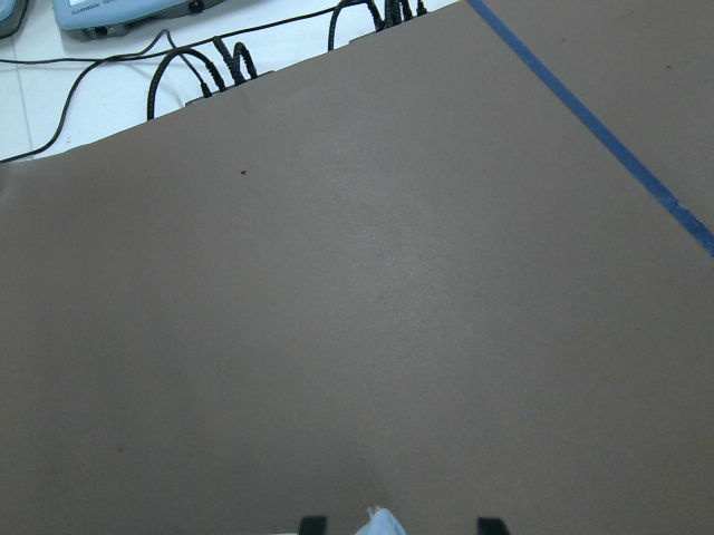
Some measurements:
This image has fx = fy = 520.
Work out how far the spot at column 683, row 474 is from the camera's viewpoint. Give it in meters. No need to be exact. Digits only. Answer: 0.23
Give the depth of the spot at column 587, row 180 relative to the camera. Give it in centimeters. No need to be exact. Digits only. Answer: 31
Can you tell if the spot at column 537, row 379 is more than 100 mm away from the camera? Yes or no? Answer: yes
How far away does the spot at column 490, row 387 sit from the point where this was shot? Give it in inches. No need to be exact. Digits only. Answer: 10
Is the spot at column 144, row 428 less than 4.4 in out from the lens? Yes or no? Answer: no
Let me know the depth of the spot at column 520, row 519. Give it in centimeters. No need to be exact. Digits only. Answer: 22
